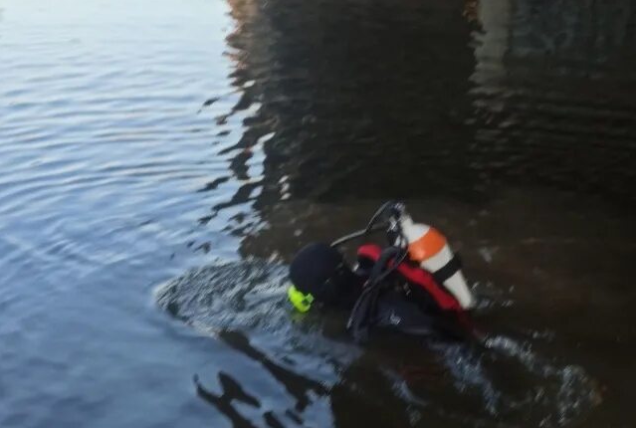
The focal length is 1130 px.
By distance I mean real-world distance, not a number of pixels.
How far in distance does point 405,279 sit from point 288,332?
94 cm

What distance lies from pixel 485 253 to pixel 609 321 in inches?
60.9

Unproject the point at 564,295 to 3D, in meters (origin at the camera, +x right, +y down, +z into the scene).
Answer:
(1.88, 0.62, 8.53)

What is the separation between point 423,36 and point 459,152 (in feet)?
20.3

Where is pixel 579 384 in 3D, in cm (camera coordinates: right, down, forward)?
(168, 109, 713)

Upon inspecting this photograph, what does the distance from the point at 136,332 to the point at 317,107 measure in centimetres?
662

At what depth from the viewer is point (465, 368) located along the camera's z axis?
7254 millimetres

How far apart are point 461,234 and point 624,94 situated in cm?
619

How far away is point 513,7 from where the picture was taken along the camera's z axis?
20.9m

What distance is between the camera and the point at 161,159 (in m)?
11.5

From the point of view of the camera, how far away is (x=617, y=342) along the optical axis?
7.73 metres

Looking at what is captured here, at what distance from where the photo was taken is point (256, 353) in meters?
7.45

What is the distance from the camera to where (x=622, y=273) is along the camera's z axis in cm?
904

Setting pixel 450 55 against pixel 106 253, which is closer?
pixel 106 253

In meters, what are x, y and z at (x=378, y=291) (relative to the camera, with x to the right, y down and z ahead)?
(0.40, 0.51, 7.43)

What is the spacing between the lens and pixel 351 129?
1305cm

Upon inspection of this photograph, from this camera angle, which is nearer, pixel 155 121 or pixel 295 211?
pixel 295 211

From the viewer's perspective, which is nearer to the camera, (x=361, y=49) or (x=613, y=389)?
(x=613, y=389)

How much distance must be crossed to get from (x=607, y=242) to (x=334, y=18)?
10.3 m

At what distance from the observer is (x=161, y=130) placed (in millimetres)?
12545

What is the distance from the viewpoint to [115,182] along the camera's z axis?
10.7 meters

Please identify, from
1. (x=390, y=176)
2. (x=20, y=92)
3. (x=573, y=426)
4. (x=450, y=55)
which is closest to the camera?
(x=573, y=426)

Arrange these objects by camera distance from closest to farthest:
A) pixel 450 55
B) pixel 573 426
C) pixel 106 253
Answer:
pixel 573 426, pixel 106 253, pixel 450 55
